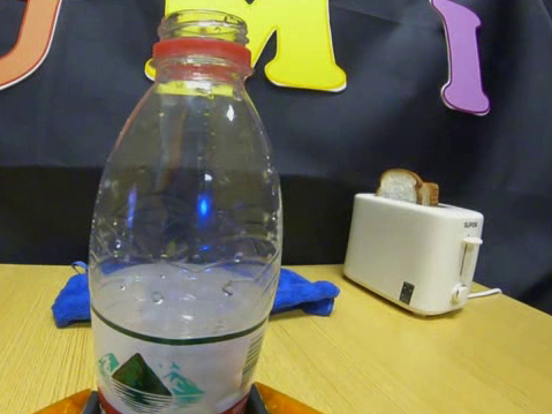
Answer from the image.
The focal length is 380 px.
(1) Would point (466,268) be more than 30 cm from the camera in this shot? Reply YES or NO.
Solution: YES
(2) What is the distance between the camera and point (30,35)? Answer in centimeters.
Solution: 45.1 cm
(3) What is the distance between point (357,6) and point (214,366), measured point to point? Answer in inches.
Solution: 29.7 in
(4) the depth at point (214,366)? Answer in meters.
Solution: 0.088 m
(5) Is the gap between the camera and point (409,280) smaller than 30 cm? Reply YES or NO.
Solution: NO
